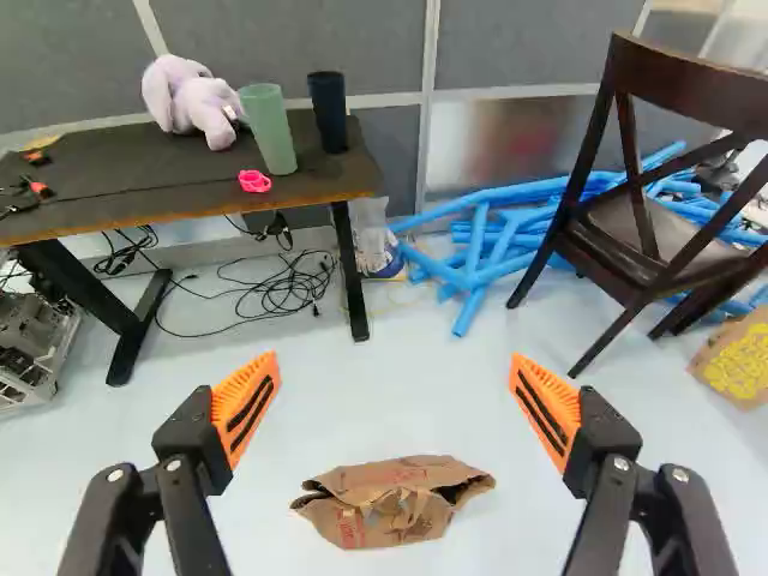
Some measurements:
Operator: Find the true width of the plush toy. I need it in millimetres. Format: JSON
Robot: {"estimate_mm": 265}
Operator: I'm curious how wide the green cup is. I need it in millimetres. Format: JSON
Robot: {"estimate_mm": 79}
Operator: I'm trying to tell which is farther from the camera, the plush toy or the green cup. Format: JSON
Robot: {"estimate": "plush toy"}
